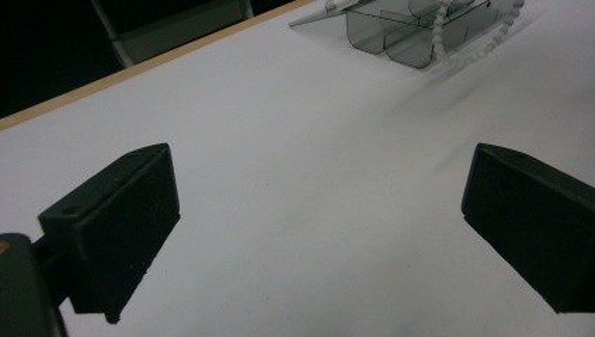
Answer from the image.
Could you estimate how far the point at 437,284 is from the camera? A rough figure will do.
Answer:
Around 17cm
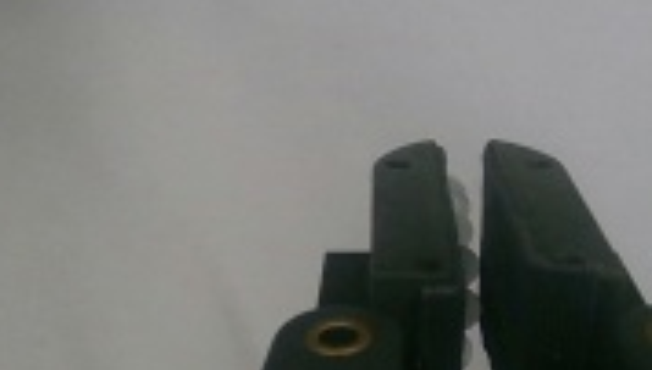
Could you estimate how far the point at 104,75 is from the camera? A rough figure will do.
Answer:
Around 27cm
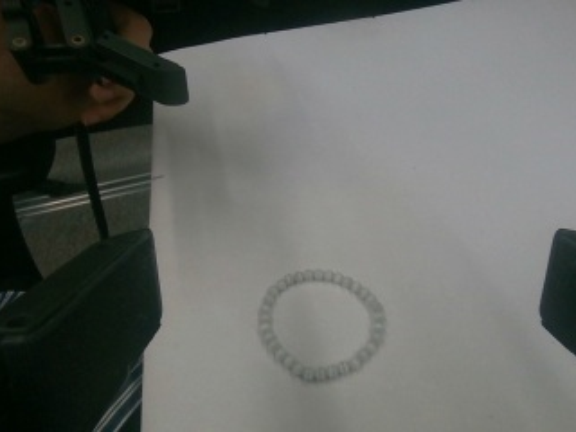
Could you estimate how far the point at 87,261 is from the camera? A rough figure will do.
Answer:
Around 7cm
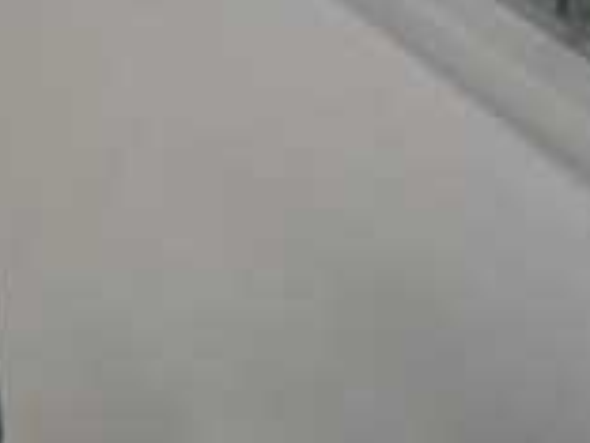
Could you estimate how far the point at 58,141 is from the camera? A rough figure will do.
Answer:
Around 17cm
